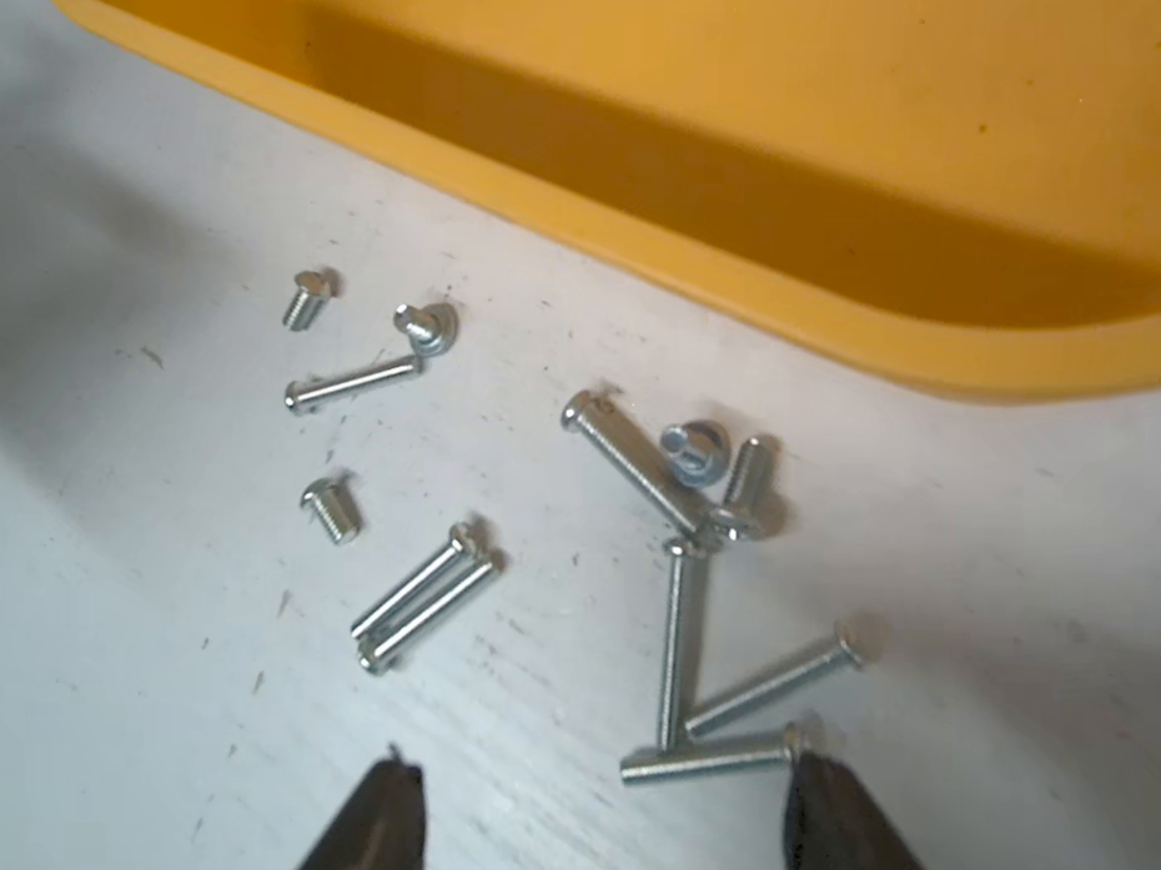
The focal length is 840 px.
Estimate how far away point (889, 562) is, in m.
0.140
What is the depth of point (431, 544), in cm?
17.3
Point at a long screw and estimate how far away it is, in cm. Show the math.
Position in the image: (588, 413)
Edge pixels: (571, 400), (705, 521)
Span in the image = √((705 - 571)² + (521 - 400)²) = 181 px
True span ≈ 3.4 cm
Depth = focal length · true span / span in the image = 840 · 3.4 / 181 = 15.8 cm
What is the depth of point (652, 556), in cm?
15.6
